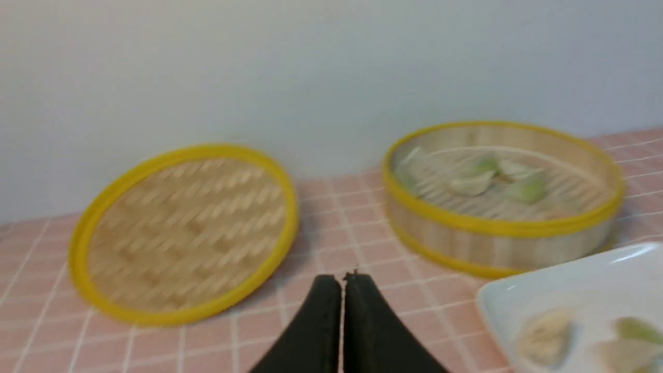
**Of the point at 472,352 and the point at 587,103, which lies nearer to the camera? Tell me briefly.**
The point at 472,352.

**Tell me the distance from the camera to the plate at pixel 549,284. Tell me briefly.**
43.5 centimetres, roughly.

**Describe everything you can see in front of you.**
A round steamer basket with a yellow rim holds some whitish and green dumpling-like pieces, and a flat woven disc with a similar rim is to its left. A white plate with more of these pieces is partly in view on the right. They are on a pinkish surface with a pale grid pattern, in front of a plain light wall, and the dark tip of my gripper shows at the bottom.

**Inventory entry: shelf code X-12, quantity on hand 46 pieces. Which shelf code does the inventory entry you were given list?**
The entry lists shelf code X-12.

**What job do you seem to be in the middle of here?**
I seem to be moving dumpling-like pieces between a plate and a steamer basket.

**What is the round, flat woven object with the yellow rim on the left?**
It looks like the lid of a bamboo steamer.

